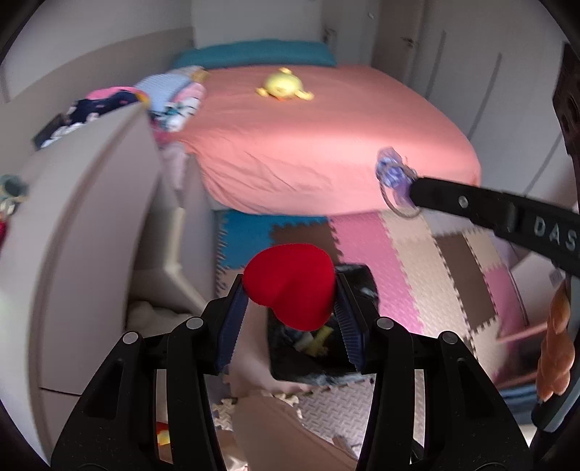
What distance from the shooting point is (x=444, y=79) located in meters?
1.345

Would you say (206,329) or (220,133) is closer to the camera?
(206,329)

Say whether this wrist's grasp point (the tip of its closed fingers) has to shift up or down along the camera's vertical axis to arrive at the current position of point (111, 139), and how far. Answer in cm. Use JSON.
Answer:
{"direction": "up", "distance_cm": 17.4}

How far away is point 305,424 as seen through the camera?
554mm

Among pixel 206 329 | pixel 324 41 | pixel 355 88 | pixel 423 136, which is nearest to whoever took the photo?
pixel 206 329

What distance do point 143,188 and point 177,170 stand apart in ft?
0.941

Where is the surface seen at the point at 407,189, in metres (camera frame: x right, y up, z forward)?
(0.072, 0.026, 0.123)

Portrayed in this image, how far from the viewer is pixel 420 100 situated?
112.9 cm

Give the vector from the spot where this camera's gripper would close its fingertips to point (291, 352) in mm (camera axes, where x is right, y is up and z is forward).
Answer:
(4, -303, 431)

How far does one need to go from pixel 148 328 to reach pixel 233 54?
1.865 meters

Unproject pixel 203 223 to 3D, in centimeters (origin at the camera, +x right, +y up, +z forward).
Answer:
(-32.0, 3.2, 78.0)

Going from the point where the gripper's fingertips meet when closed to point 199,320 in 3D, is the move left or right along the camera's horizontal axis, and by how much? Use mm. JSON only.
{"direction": "left", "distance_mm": 34}

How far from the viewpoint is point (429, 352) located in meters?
0.063

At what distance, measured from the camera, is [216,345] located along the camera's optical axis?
0.226ft

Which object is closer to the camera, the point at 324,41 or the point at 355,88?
the point at 355,88

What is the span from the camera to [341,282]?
0.108 m

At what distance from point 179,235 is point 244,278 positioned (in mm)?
486

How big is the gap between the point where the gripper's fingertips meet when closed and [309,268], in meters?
0.030

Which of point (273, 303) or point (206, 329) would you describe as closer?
point (206, 329)

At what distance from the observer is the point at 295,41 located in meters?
1.432

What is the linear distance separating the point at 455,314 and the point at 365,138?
2.902 ft

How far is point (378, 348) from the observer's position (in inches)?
2.68

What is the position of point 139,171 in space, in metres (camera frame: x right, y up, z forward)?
(-0.278, 0.111, 0.336)

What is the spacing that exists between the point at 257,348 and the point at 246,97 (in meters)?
1.105

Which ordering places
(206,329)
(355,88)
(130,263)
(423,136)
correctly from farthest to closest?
(355,88) > (423,136) > (130,263) > (206,329)

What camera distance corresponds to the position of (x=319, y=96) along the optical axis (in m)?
0.985

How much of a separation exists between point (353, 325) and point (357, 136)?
0.842 meters
